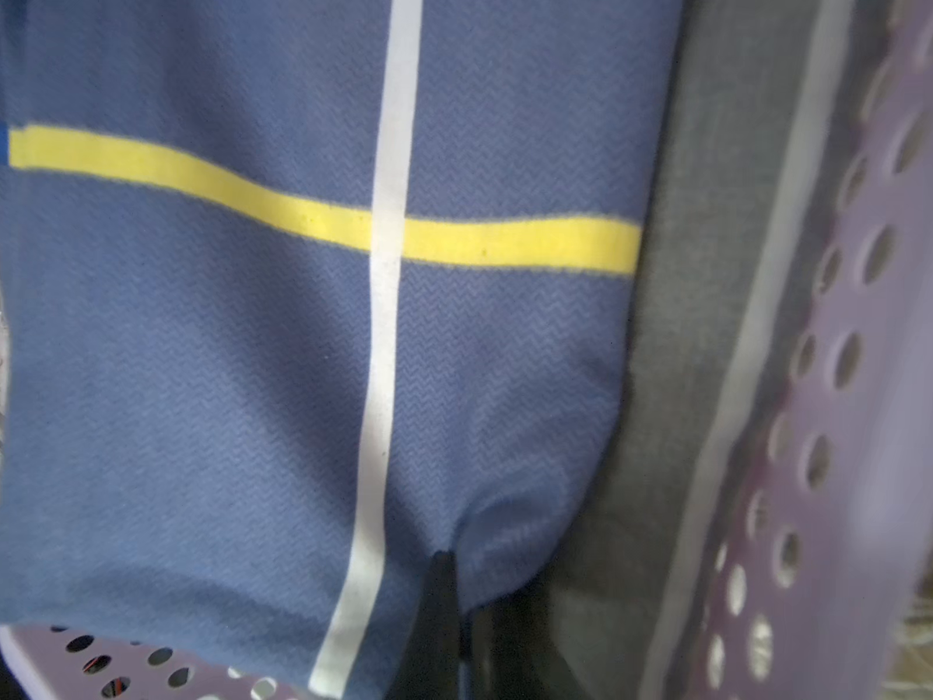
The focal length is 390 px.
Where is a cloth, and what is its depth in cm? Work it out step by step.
Location: (213, 504)
Opposite edges: (11, 349), (625, 349)
Apparent size = 625 - 11 = 614 px
True size ~ 13.8 cm
Depth = focal length * true size / apparent size = 390 * 13.8 / 614 = 8.8 cm
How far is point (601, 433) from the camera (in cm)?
8.2
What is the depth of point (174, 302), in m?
0.081
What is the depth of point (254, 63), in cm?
8.3
